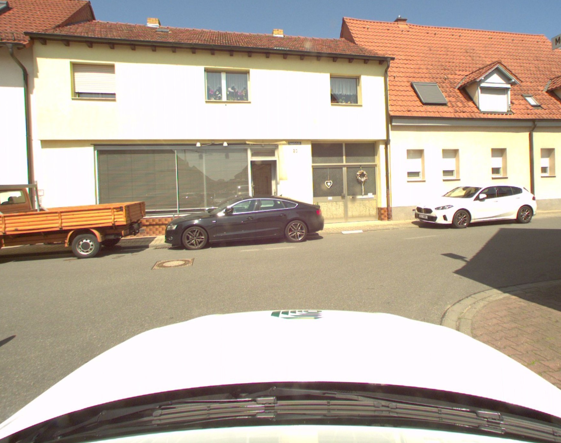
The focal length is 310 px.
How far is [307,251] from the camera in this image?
292 inches

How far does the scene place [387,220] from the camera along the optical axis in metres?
12.6

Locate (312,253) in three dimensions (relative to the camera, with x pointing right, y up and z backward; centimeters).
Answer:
(77, -70, -714)

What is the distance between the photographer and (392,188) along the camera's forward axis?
1256 cm

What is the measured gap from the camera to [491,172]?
1331 cm

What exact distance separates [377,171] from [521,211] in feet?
17.1

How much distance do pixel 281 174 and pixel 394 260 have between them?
636 cm

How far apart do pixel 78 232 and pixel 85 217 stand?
662 mm

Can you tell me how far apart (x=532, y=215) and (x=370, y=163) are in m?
6.03

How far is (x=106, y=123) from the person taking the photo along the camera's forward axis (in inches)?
409

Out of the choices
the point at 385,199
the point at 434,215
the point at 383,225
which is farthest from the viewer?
the point at 385,199

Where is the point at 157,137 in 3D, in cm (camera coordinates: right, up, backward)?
(-422, 289, -1074)

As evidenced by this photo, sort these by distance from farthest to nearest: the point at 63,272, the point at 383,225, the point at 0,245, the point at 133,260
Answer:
the point at 383,225
the point at 0,245
the point at 133,260
the point at 63,272

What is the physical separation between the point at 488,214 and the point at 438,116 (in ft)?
14.8

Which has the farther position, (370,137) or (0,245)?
(370,137)

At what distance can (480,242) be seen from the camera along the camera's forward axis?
7657 millimetres

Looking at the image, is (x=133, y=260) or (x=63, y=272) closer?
(x=63, y=272)

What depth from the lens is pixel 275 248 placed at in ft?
27.0

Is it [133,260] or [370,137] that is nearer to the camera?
[133,260]

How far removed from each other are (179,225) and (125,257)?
1466mm

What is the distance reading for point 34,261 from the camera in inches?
319

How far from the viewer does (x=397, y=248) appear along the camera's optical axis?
24.5 feet

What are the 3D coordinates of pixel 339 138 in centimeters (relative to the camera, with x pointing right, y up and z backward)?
(233, 323, -1189)
